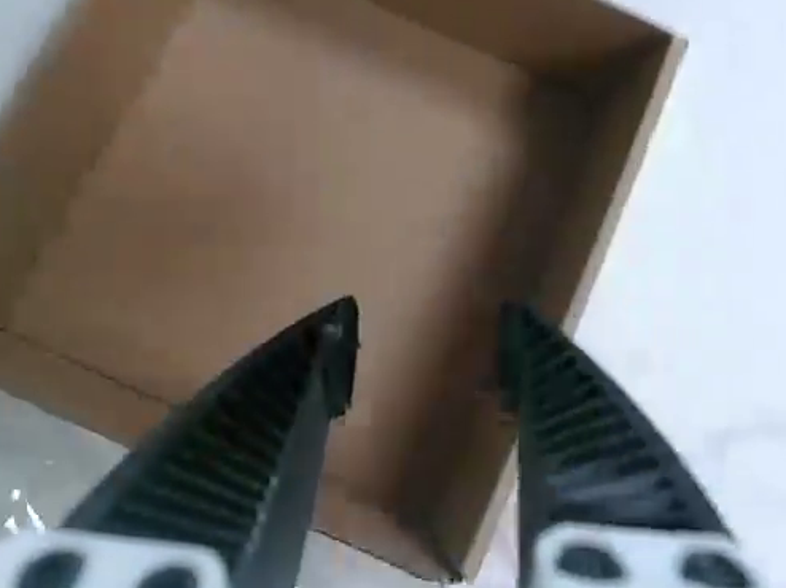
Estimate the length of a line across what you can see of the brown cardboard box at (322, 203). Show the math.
Physical size ≈ 15.7 cm
Edge pixels: (29, 73), (577, 317)
Apparent size = √((577 − 29)² + (317 − 73)²) = 600 px
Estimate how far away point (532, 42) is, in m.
0.242
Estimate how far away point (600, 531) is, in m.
0.082
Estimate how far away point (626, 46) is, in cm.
22.4
